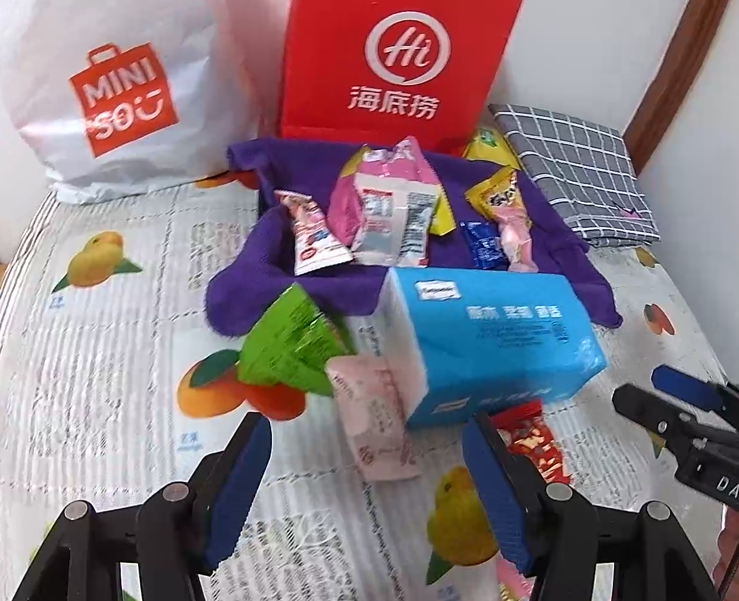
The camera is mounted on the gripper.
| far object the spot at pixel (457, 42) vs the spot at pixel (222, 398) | The spot at pixel (457, 42) |
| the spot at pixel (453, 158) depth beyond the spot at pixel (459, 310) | 196 mm |
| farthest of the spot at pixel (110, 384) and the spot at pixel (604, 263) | The spot at pixel (604, 263) |
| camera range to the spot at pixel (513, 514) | 68 mm |
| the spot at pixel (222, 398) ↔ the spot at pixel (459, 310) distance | 154 mm |
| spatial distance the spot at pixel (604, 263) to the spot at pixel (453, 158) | 245 mm |
